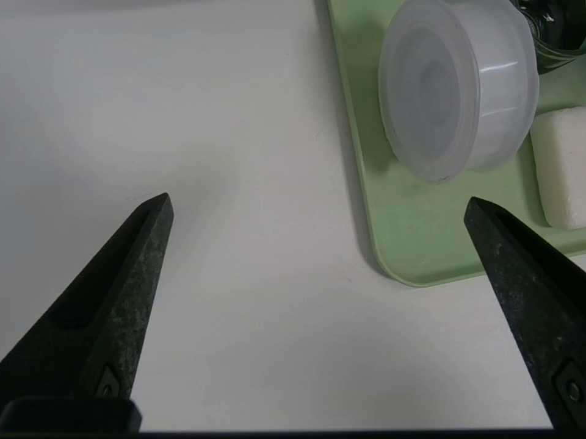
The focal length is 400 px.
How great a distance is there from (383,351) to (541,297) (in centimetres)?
20.5

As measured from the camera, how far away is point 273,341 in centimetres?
26.8

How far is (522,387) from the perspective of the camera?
0.953ft

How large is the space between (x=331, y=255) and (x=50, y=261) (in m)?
0.186

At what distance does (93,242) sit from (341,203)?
17.0 centimetres

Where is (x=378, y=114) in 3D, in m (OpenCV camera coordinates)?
(0.061, -0.076, 0.286)

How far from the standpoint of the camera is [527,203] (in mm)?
297

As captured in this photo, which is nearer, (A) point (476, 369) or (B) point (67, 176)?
(B) point (67, 176)

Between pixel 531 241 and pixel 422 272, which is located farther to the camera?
pixel 422 272

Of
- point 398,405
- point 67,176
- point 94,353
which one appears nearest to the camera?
point 94,353

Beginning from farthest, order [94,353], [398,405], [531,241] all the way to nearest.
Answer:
[398,405] → [531,241] → [94,353]

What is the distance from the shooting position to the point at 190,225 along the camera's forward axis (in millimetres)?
265

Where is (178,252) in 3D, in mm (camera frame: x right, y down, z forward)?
(-77, 22, 263)

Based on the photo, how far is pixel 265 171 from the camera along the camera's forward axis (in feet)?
0.900

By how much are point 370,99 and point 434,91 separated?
0.069 metres

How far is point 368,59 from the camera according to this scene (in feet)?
0.943

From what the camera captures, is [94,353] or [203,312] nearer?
[94,353]

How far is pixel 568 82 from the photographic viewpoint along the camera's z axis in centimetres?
30.8

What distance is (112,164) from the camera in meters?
0.261

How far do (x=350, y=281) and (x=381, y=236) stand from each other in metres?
0.039

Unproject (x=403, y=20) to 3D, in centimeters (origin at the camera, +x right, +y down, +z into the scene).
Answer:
(6.3, -11.5, 22.7)

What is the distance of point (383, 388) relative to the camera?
0.277 meters

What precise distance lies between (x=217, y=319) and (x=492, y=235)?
198 millimetres
